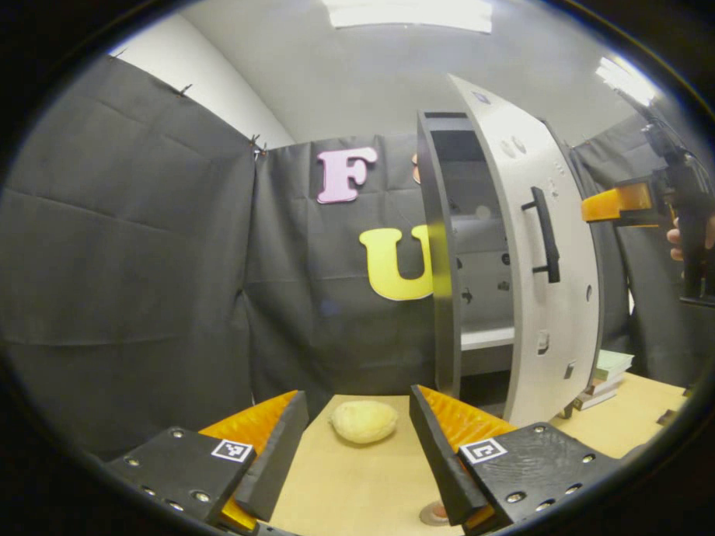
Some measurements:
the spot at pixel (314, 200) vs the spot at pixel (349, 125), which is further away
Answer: The spot at pixel (349, 125)
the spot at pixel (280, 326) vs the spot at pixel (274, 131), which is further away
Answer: The spot at pixel (274, 131)
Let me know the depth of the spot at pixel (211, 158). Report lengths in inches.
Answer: 32.2 inches
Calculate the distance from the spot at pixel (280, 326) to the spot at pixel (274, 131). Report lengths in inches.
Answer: 86.7 inches
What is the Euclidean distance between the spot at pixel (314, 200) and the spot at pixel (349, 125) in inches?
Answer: 75.4 inches
